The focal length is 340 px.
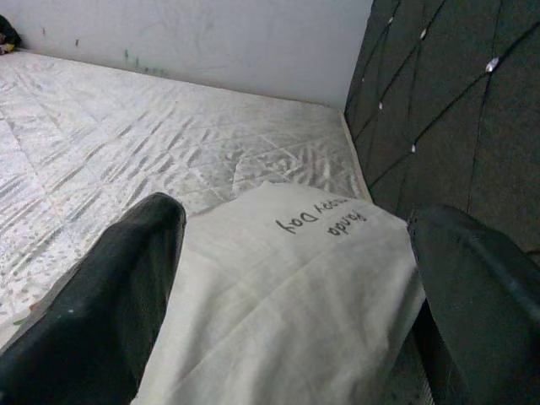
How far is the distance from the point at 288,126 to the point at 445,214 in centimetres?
104.3

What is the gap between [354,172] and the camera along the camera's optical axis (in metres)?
0.922

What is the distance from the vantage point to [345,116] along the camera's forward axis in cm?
125.6

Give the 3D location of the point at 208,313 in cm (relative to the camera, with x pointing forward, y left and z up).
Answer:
(29.7, 5.3, -9.8)

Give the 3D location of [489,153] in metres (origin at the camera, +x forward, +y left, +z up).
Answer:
(0.414, -0.263, 0.055)

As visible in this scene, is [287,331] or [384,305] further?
[384,305]

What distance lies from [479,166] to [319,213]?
8.12 inches

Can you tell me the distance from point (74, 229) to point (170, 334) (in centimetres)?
41.1

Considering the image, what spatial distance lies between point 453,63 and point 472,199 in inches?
9.42

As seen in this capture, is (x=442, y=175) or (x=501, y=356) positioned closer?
(x=501, y=356)

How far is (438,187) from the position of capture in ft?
1.707

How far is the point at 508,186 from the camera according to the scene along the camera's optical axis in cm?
37.4

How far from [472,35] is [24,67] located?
4.351 ft

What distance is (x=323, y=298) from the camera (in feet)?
1.115

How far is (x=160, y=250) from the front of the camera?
7.9 cm

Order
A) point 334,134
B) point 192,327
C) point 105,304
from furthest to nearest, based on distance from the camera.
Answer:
point 334,134 > point 192,327 > point 105,304

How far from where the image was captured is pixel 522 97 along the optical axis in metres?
0.379

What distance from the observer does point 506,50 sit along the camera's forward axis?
1.377 feet

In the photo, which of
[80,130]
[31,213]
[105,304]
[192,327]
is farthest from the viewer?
[80,130]

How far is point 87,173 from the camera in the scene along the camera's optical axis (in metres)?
0.731

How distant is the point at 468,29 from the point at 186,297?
542 millimetres

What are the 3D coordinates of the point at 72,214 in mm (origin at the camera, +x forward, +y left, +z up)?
(622, 358, -27)

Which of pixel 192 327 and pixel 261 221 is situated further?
pixel 261 221
